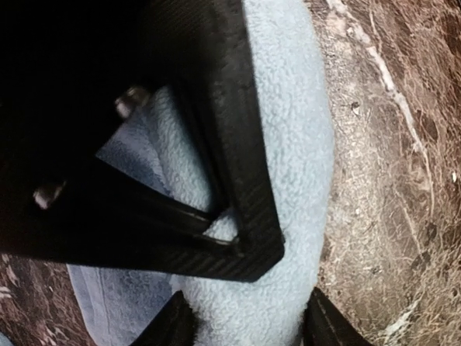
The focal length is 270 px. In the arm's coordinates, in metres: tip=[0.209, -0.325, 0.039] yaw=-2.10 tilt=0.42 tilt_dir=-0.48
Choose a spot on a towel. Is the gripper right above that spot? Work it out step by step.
Towel: pixel (238, 314)
Where the gripper would land: (248, 301)
Offset right in the picture ≈ -0.003 m
Offset up in the picture ≈ 0.007 m (measured in the arm's xy plane; from this camera angle, the point appears below the landing spot)
Picture right, in the arm's axes = (cos(yaw), sin(yaw)) = (cos(-2.10), sin(-2.10)) = (-0.505, -0.863)
Picture up, in the arm's axes = (-sin(yaw), cos(yaw)) = (0.863, -0.505)
Move = offset right × picture right + offset up × picture up = -0.003 × (-0.505, -0.863) + 0.007 × (0.863, -0.505) = (0.008, -0.001) m
New position = tip + move = (0.209, -0.325) + (0.008, -0.001) = (0.217, -0.326) m
Distance to move = √(0.008² + (-0.001)²) = 0.008 m
Lined up (within 0.02 m)? 0.008 < 0.02, so yes
